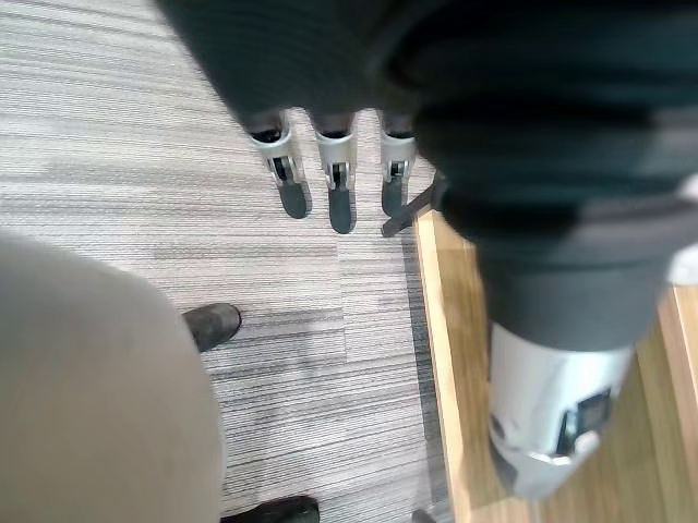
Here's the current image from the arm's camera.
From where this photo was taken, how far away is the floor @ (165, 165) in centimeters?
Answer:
About 52.2 centimetres
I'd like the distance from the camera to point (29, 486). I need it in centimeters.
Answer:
About 10.8 centimetres
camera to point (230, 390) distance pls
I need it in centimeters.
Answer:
About 50.2 centimetres
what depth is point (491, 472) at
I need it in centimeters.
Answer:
About 49.6 centimetres
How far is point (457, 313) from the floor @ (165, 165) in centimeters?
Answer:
About 52.2 centimetres
